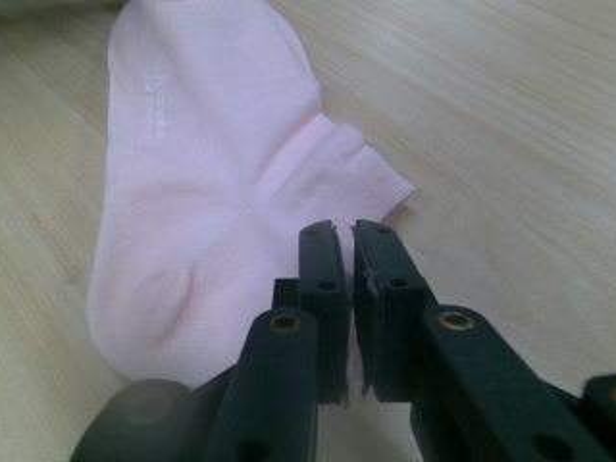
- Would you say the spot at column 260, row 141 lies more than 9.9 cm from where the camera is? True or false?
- true
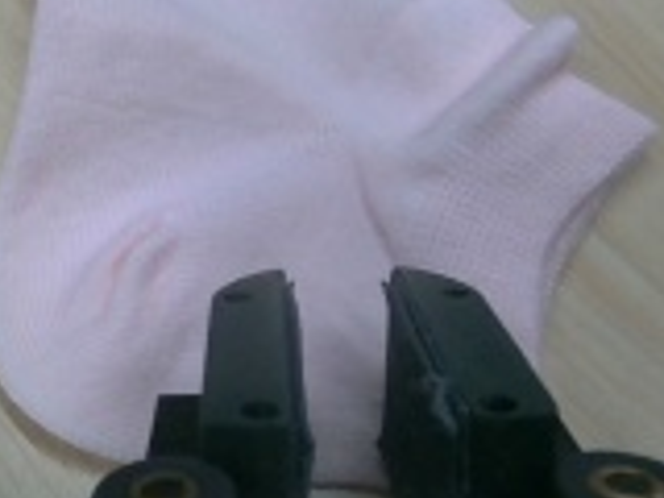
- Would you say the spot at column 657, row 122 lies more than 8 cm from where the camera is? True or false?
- true
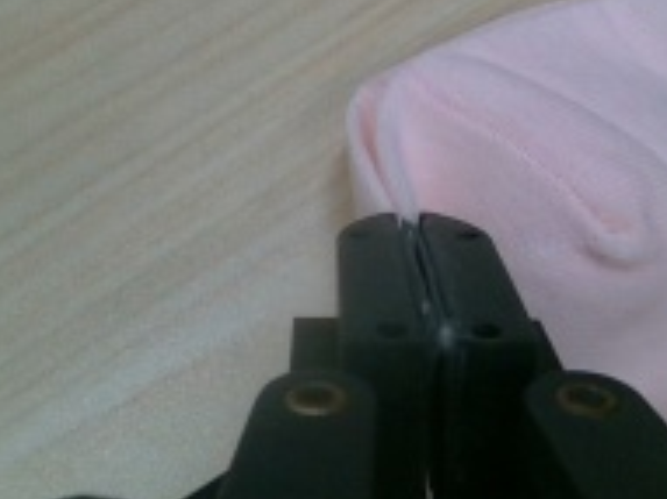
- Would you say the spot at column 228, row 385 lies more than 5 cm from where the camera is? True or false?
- true
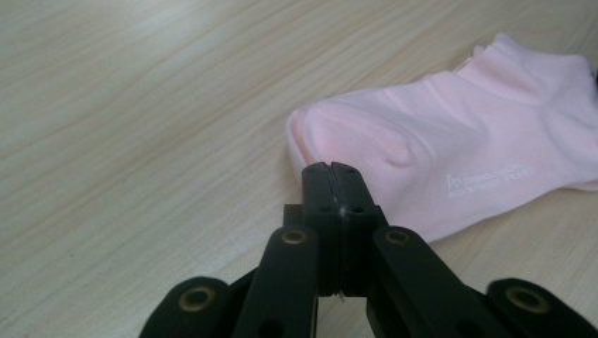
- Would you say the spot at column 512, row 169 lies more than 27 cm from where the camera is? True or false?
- false
